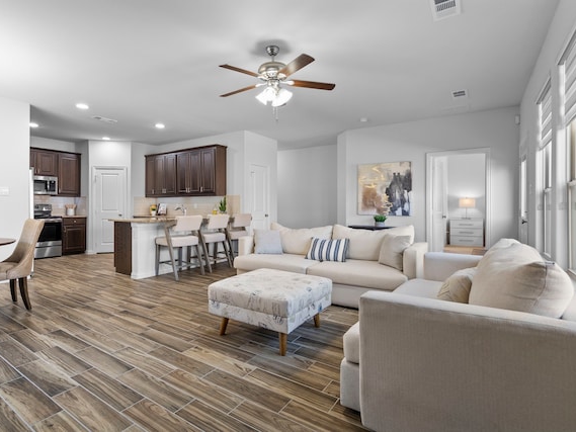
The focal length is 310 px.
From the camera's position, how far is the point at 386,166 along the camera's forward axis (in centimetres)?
597

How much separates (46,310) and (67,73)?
8.76 ft

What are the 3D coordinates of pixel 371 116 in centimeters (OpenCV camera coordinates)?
(143, -172, 544)

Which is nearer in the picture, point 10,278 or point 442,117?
point 10,278

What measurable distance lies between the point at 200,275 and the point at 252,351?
110 inches

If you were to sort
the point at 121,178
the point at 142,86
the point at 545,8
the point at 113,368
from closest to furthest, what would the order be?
the point at 113,368 → the point at 545,8 → the point at 142,86 → the point at 121,178

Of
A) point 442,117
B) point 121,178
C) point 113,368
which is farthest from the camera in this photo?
point 121,178

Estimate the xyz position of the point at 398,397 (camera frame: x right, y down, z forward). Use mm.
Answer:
(460, 758, 1317)

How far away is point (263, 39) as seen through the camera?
9.51ft

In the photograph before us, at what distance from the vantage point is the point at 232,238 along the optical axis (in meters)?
5.98

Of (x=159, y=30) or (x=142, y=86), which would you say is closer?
(x=159, y=30)

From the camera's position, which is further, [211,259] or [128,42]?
[211,259]

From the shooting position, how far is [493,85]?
13.3 feet

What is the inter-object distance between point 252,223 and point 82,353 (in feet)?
15.5

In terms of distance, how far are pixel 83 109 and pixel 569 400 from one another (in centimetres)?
616

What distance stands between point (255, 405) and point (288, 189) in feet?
24.8

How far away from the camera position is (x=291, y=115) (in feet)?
18.0

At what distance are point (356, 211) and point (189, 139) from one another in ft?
13.7

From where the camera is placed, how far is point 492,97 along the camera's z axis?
4.50 metres

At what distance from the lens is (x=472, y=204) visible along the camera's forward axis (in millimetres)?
8384

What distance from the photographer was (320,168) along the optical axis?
843 centimetres

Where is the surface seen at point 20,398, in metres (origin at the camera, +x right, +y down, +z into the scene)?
(-1.48, 1.01, 1.69)

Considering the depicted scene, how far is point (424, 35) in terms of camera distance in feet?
9.50
